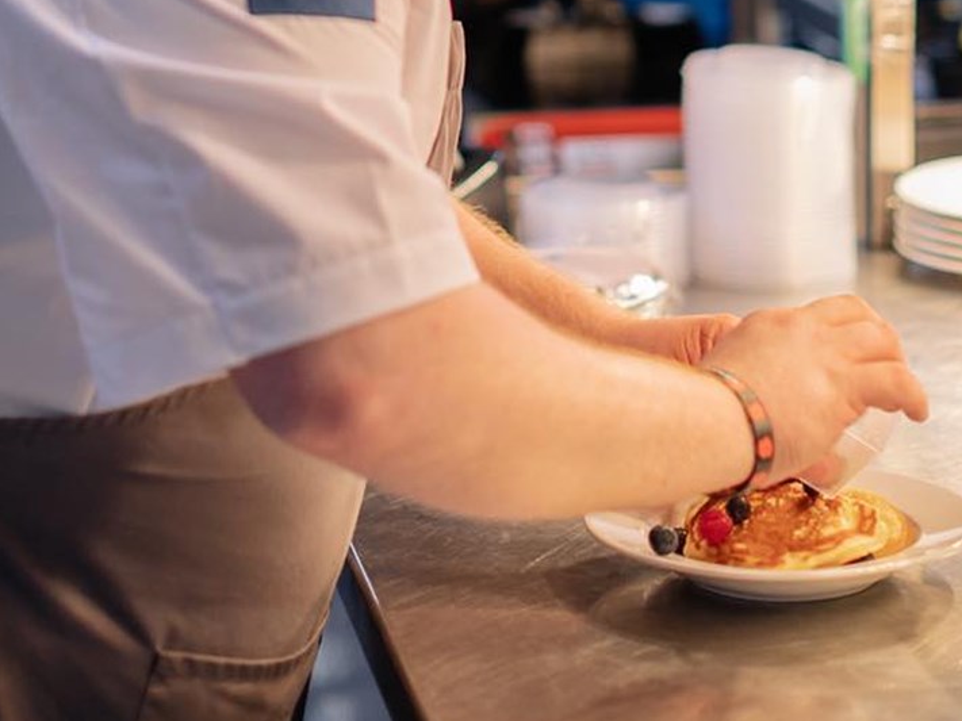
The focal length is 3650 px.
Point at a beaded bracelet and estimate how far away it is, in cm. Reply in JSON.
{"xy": [754, 422], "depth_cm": 241.6}
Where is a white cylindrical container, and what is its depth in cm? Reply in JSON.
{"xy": [770, 167], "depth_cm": 317.5}
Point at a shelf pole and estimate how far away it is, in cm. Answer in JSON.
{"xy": [888, 22], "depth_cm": 331.7}
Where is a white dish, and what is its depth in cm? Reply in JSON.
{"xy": [805, 583], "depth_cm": 247.9}
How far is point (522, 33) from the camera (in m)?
4.224
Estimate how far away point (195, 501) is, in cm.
244.8
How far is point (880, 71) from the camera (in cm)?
332.5
